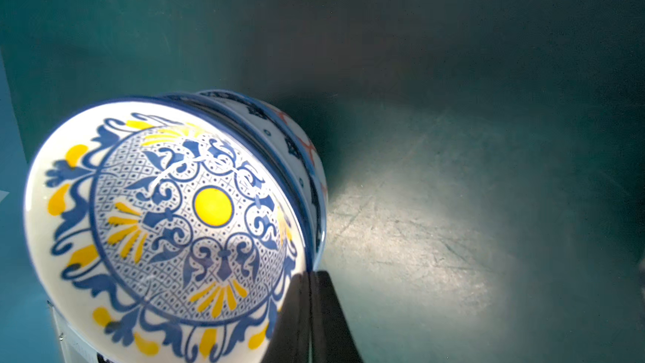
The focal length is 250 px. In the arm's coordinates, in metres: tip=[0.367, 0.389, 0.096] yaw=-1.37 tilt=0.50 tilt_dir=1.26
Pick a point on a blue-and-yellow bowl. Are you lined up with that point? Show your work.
Blue-and-yellow bowl: pixel (169, 231)
Where the gripper would land: (363, 206)
Error right in the image: about -0.096 m
Error up in the image: about -0.005 m
Image right, in the arm's axes = (cos(yaw), sin(yaw)) = (cos(-1.37), sin(-1.37)) = (0.199, -0.980)
Image up, in the arm's axes = (-sin(yaw), cos(yaw)) = (0.980, 0.199)
Move = error right * image right + error up * image up = -0.096 * (0.199, -0.980) + (-0.005) * (0.980, 0.199) = (-0.024, 0.093) m
New position = tip + move = (0.367, 0.389) + (-0.024, 0.093) = (0.343, 0.482) m
Length of the move = sqrt((-0.024)^2 + 0.093^2) = 0.096 m
Lined up (within 0.02 m)? 0.096 >= 0.02, so no
